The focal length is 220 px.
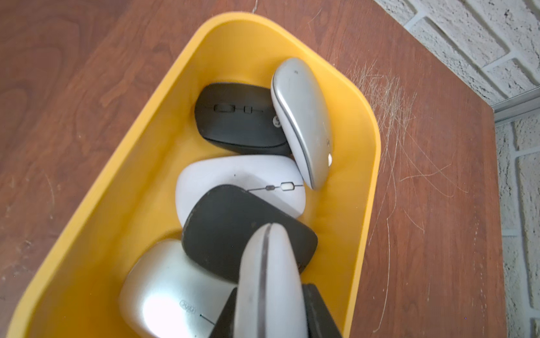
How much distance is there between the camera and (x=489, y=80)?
436 millimetres

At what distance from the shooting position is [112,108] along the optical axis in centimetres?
17.3

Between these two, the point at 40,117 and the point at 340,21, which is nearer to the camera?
the point at 40,117

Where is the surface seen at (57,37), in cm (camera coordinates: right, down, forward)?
(-16.0, -9.2, 16.9)

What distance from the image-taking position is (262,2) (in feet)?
0.854

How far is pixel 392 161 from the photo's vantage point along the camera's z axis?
0.290 meters

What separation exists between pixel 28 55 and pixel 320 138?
220 millimetres

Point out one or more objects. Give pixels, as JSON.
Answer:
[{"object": "pale grey mouse", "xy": [266, 254]}]

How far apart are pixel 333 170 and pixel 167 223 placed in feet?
0.514

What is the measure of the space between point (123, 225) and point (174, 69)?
101mm

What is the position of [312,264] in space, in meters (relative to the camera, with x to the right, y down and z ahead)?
(0.037, 0.078, 0.186)

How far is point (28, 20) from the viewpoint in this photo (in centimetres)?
16.4

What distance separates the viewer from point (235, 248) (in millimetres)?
147

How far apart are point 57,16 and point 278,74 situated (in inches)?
6.89

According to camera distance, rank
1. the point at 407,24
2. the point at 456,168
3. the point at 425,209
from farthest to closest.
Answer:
the point at 407,24 → the point at 456,168 → the point at 425,209

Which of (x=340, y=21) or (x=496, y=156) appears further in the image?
(x=496, y=156)

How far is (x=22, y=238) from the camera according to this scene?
13.6 centimetres

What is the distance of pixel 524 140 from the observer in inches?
16.56
